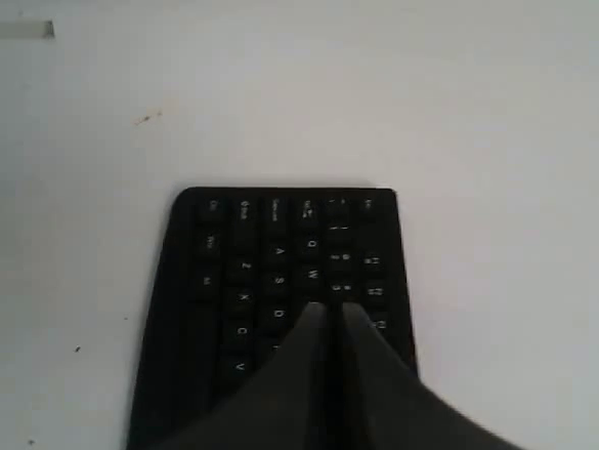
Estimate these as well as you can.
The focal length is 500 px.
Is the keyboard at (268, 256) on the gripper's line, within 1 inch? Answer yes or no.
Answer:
no
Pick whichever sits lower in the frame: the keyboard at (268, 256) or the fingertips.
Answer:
the fingertips
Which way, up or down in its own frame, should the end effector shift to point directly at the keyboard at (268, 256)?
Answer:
down
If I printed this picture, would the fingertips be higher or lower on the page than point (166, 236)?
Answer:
lower
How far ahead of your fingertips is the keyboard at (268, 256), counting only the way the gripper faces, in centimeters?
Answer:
16.3
